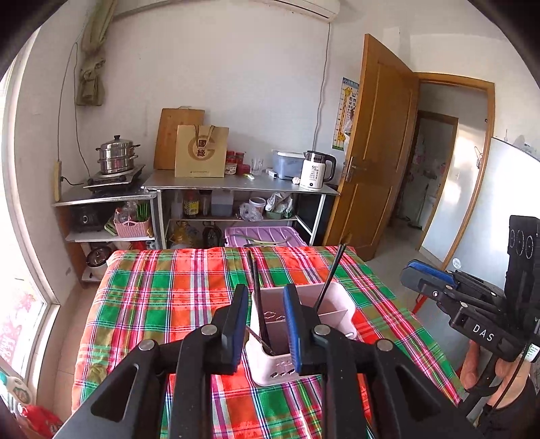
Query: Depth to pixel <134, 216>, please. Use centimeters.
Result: 100
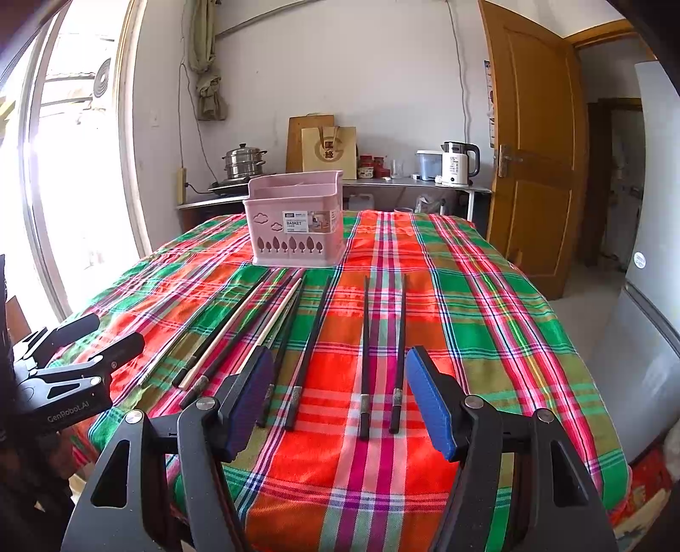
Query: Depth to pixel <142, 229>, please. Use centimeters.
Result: 118
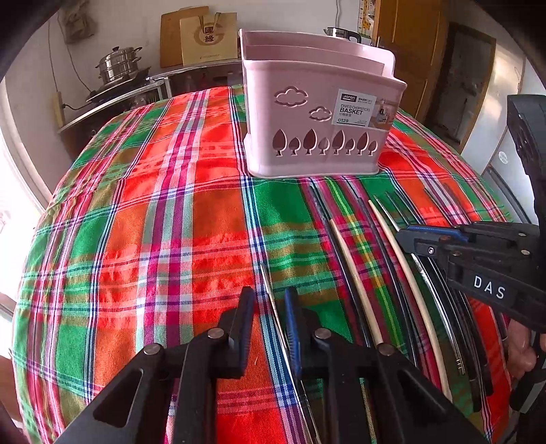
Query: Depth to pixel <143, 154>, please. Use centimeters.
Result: 22
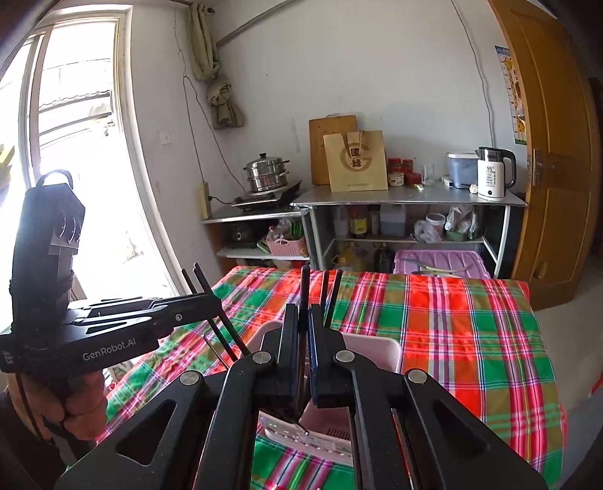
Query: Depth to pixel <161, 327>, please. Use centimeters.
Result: 12
